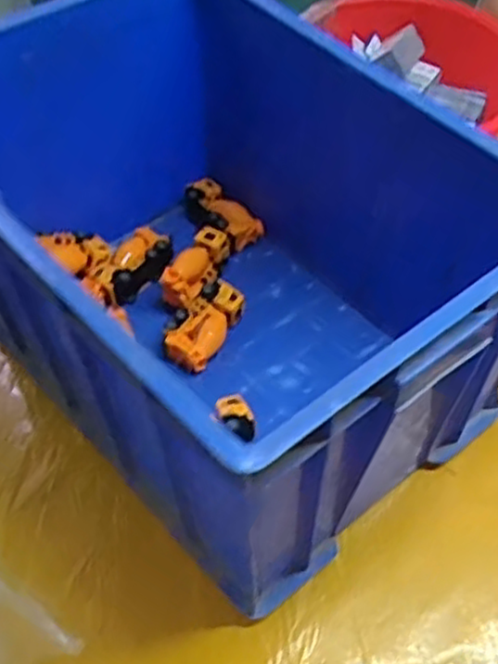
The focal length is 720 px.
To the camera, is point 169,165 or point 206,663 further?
point 169,165

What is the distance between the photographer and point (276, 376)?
30.96 inches

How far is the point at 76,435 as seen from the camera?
0.734 metres

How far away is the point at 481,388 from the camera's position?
70.7 cm

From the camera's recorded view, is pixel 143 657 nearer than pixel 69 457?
Yes

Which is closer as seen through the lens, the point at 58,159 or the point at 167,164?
the point at 58,159

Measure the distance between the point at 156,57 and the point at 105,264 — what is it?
0.229 meters

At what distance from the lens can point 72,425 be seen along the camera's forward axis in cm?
74.1

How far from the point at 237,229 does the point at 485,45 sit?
0.470 metres

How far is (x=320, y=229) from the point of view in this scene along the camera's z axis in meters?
0.856

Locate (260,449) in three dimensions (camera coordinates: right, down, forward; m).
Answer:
(0.007, 0.068, 0.408)

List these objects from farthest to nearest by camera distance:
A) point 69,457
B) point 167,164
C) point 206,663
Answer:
point 167,164, point 69,457, point 206,663

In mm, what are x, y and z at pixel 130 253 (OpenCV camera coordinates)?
(-134, -85, 866)

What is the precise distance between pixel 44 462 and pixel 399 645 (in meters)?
0.389

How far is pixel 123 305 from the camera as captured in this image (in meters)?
0.833

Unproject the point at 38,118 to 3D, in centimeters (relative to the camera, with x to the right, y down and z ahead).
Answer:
(-21.3, -21.2, 80.2)

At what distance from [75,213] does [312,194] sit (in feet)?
0.884

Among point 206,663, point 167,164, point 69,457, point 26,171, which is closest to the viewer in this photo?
point 206,663

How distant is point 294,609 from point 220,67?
577mm

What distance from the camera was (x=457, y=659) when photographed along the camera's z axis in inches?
22.39

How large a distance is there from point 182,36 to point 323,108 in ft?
0.644

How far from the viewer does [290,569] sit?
612mm

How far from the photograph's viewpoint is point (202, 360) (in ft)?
2.544
